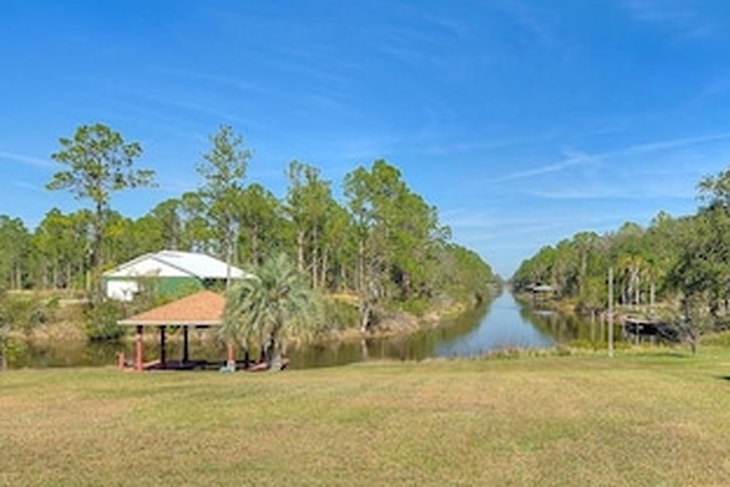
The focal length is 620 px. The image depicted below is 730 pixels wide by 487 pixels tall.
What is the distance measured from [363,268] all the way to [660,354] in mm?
27686

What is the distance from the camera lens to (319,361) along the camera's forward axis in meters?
26.4

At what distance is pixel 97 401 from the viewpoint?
404 inches

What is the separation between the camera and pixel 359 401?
374 inches

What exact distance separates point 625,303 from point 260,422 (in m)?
60.2

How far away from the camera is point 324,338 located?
3413 centimetres

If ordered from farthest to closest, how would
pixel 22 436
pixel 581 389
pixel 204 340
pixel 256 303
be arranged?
pixel 204 340 > pixel 256 303 > pixel 581 389 > pixel 22 436

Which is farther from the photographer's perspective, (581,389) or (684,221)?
(684,221)

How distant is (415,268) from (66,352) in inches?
1019

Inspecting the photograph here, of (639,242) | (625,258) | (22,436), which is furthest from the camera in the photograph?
(639,242)

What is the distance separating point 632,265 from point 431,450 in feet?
173

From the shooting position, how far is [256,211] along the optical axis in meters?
45.9

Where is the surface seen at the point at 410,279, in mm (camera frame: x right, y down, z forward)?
(4172, 3157, 52508)

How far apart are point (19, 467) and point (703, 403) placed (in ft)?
26.5

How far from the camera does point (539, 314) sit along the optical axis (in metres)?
63.6

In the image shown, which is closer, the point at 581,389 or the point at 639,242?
the point at 581,389

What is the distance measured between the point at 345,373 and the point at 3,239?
47.1 metres

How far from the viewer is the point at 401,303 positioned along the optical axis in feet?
166

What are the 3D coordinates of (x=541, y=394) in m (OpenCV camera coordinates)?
(2.89, 2.47, 9.67)

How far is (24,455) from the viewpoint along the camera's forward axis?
662 cm

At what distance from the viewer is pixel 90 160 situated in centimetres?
3853

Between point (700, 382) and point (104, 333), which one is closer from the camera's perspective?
point (700, 382)

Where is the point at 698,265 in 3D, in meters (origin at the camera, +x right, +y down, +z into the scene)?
(18.09, 1.20, 30.96)
